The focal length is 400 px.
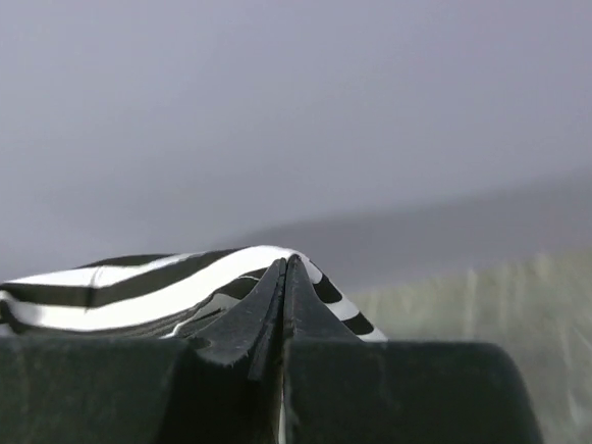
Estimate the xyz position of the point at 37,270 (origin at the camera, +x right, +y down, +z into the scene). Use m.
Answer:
(-0.431, 0.081, 0.669)

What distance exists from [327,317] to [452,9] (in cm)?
26.0

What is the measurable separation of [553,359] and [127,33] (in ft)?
1.821

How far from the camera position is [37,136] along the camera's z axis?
393mm

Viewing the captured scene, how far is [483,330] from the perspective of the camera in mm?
528

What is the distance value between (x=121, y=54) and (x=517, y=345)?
536mm

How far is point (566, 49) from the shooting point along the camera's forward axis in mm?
285

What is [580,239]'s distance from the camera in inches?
19.65

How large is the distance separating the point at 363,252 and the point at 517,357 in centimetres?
23.1

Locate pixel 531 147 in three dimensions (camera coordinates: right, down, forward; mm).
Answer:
(222, -70, 370)

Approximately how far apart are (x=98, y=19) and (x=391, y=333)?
20.59 inches

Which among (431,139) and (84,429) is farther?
(431,139)

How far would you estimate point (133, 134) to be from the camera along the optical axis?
1.258ft

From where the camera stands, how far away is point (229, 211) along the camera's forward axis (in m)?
0.488

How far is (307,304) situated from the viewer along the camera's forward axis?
0.322ft

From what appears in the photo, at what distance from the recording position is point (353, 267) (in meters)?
0.597

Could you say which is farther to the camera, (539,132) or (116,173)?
(116,173)

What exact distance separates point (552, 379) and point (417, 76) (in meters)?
0.392

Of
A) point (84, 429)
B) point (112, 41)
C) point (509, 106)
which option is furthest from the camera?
point (509, 106)

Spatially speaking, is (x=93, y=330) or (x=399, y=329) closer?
(x=93, y=330)

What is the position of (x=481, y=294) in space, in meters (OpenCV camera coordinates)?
(0.257, 0.100, 0.549)

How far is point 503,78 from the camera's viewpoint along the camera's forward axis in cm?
30.8

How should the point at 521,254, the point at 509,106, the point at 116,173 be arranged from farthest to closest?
the point at 521,254
the point at 116,173
the point at 509,106
